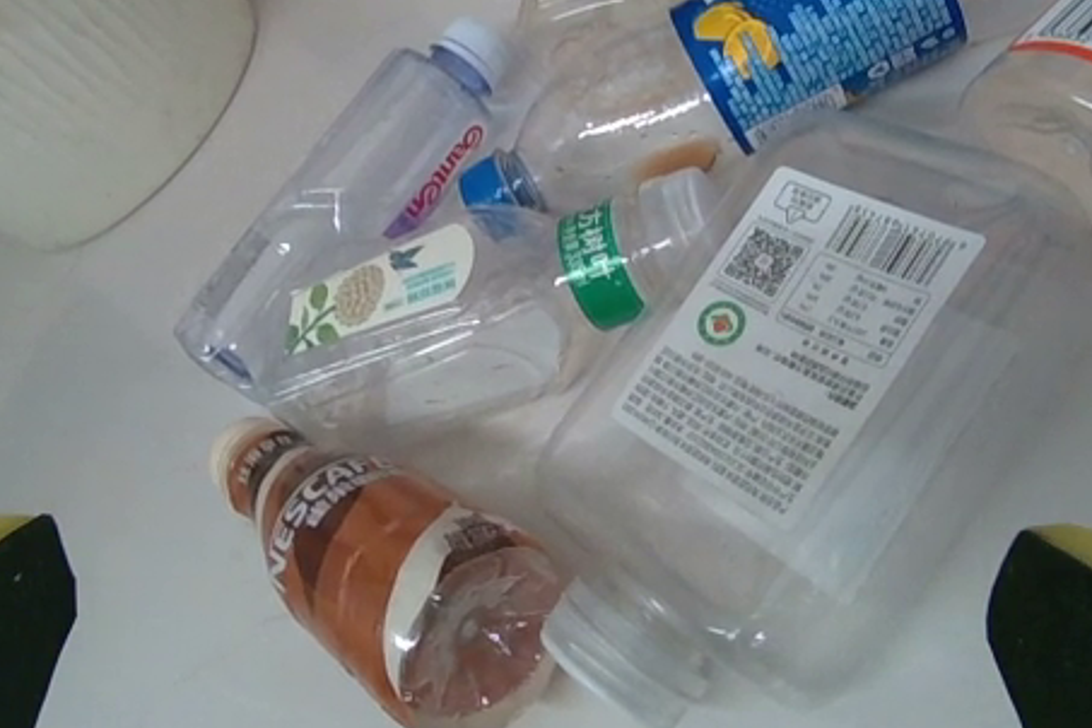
Input: To crop this photo so the brown bottle at (x=389, y=579) is cut out but the blue-label bottle at (x=823, y=25) stays in, which side should be trimmed: right or left?
Output: left
Input: A speaker who always confuses left and right asks for 'the left one' of the brown bottle at (x=389, y=579) and the blue-label bottle at (x=823, y=25) in this picture. Which do they actually want, the brown bottle at (x=389, y=579) or the blue-label bottle at (x=823, y=25)?
Output: the blue-label bottle
Input: In top-left-origin pixel coordinates, would checking whether the y of the brown bottle at (x=389, y=579) is below the y of the blue-label bottle at (x=823, y=25) numerically return true?
Output: no
